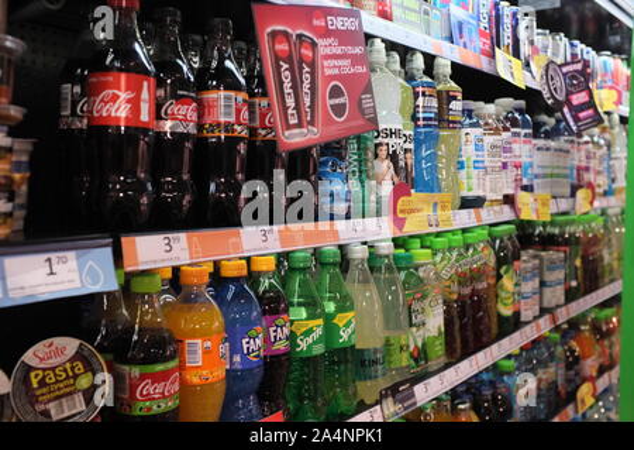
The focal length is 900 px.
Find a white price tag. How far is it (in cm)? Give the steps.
Location: (41, 274)
Edges: (6, 278), (78, 270)
Apparent span = √((78 − 6)² + (278 − 270)²) = 72 px
Real span ≈ 7.0 cm
Depth = focal length × real span / apparent span = 900 × 7.0 / 72 = 87.5 cm
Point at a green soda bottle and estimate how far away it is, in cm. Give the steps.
Location: (337, 336)
Edges: (330, 247), (343, 418)
Apparent span = √((343 − 330)² + (418 − 247)²) = 171 px
Real span ≈ 24.5 cm
Depth = focal length × real span / apparent span = 900 × 24.5 / 171 = 128.9 cm
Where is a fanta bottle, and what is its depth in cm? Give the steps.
Location: (241, 343)
Edges: (235, 260), (245, 421)
Apparent span = √((245 − 235)² + (421 − 260)²) = 161 px
Real span ≈ 20.3 cm
Depth = focal length × real span / apparent span = 900 × 20.3 / 161 = 113.5 cm
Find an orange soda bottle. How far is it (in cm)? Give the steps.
Location: (199, 347)
Edges: (192, 265), (204, 421)
Apparent span = √((204 − 192)² + (421 − 265)²) = 156 px
Real span ≈ 18.6 cm
Depth = focal length × real span / apparent span = 900 × 18.6 / 156 = 107.3 cm
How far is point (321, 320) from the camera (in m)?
1.228
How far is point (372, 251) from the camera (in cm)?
143.9
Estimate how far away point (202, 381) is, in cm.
105.6
